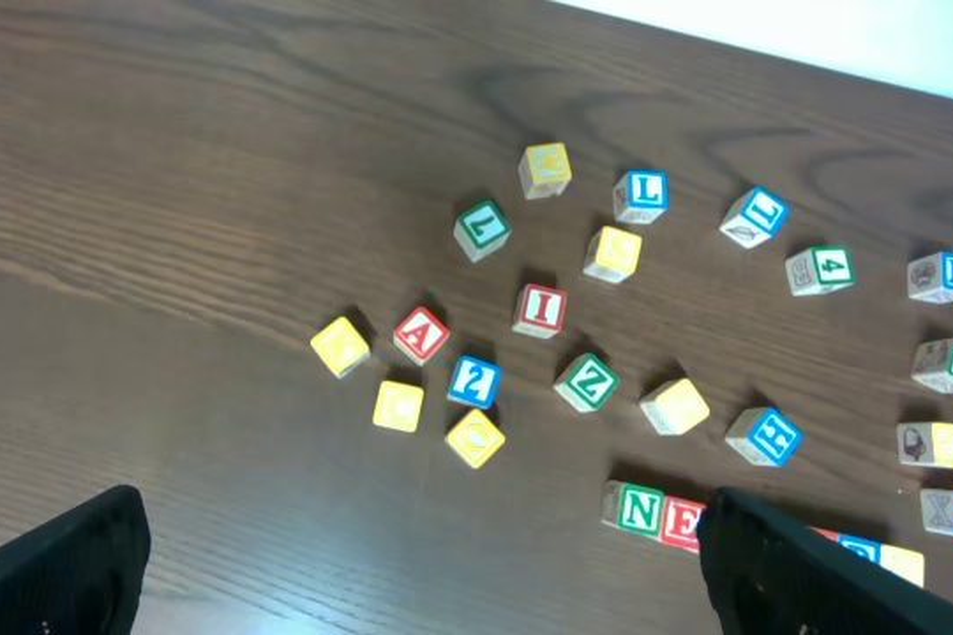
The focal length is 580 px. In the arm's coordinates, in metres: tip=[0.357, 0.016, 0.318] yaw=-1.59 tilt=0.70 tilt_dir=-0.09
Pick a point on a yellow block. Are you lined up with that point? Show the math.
Yellow block: at (475, 438)
Spot straight below the gripper: (387, 473)
Gap right in the image ≈ 0.059 m
Gap up in the image ≈ 0.024 m
Image right, in the arm's axes = (cos(yaw), sin(yaw)) = (cos(-1.59), sin(-1.59)) = (-0.019, -1.000)
Image up, in the arm's axes = (-sin(yaw), cos(yaw)) = (1.000, -0.019)
Move = gap right × image right + gap up × image up = 0.059 × (-0.019, -1.000) + 0.024 × (1.000, -0.019) = (0.023, -0.059) m
New position = tip + move = (0.357, 0.016) + (0.023, -0.059) = (0.380, -0.043) m
Length of the move = √(0.023² + (-0.059)²) = 0.063 m
Lined up (within 0.02 m)? 0.063 ≥ 0.02, so no
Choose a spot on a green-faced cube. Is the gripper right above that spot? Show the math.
Green-faced cube: at (585, 387)
Spot straight below the gripper: (387, 473)
Gap right in the image ≈ 0.136 m
Gap up in the image ≈ 0.060 m
Image right, in the arm's axes = (cos(yaw), sin(yaw)) = (cos(-1.59), sin(-1.59)) = (-0.019, -1.000)
Image up, in the arm's axes = (-sin(yaw), cos(yaw)) = (1.000, -0.019)
Move = gap right × image right + gap up × image up = 0.136 × (-0.019, -1.000) + 0.060 × (1.000, -0.019) = (0.057, -0.137) m
New position = tip + move = (0.357, 0.016) + (0.057, -0.137) = (0.414, -0.121) m
Length of the move = √(0.057² + (-0.137)²) = 0.148 m
Lined up (within 0.02 m)? 0.148 ≥ 0.02, so no
